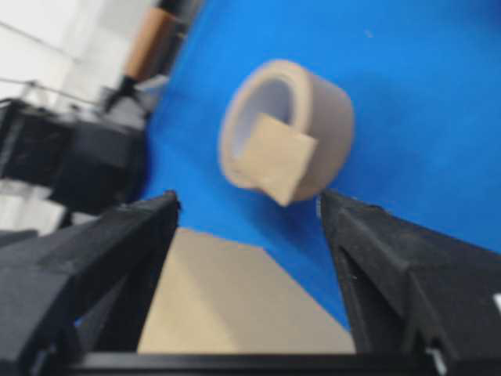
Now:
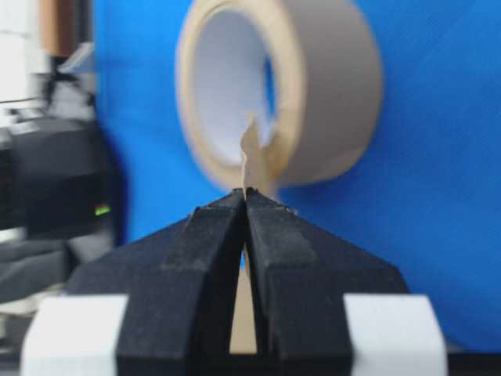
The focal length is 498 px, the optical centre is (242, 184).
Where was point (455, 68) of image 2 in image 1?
[391, 150]
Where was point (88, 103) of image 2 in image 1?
[143, 117]
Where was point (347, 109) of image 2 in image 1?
[325, 153]
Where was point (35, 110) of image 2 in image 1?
[92, 111]
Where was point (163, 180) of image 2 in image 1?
[181, 185]
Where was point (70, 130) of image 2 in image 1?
[122, 131]
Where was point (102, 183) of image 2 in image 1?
[129, 177]
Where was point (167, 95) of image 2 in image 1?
[209, 127]
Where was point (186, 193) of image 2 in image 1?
[196, 197]
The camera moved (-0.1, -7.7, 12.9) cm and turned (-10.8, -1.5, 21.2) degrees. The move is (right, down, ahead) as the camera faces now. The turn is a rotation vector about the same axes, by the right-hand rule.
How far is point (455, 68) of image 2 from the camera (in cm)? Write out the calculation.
In image 1: (391, 150)
Lens distortion: small
With the camera's turn undone = (391, 150) rotated by (10.8, 1.5, -21.2) degrees = (370, -3)
Disparity in x = 370 - 455 = -85 px
Pixels from centre = 370 - 242 = 128 px
Depth = (focal length × move right - pixels from centre × move ahead) / disparity = (498 × (-0.1) - 128 × 12.9) / (-85) = (-49.8 - 1651.2) / (-85) = -1701 / (-85) = 20.0 cm
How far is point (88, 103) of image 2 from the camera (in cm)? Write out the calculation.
In image 1: (143, 117)
Lens distortion: small
With the camera's turn undone = (143, 117) rotated by (10.8, 1.5, -21.2) degrees = (117, 61)
Disparity in y = 61 - 103 = -42 px
Pixels from centre = 61 - 184 = -123 px
Depth = (focal length × move down - pixels from centre × move ahead) / disparity = (498 × (-7.7) - (-123) × 12.9) / (-42) = (-3834.6 - (-1586.7)) / (-42) = -2247.9 / (-42) = 53.5 cm
